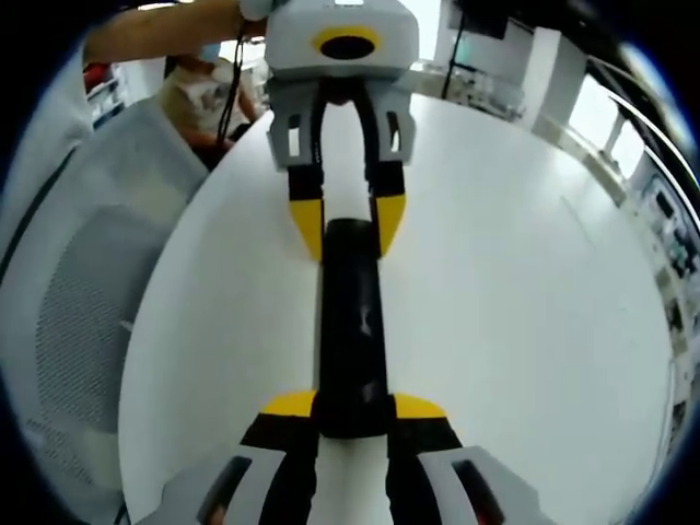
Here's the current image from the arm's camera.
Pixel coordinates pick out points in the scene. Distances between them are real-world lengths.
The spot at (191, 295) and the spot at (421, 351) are 173 mm apart.
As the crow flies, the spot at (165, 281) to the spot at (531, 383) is 311 mm.
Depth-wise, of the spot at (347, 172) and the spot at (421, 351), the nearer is the spot at (421, 351).
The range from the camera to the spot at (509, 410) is 115 mm.
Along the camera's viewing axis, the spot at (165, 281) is 155 mm out.
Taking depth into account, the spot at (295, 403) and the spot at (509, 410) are 142 mm apart.
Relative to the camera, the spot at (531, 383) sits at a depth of 124 mm.
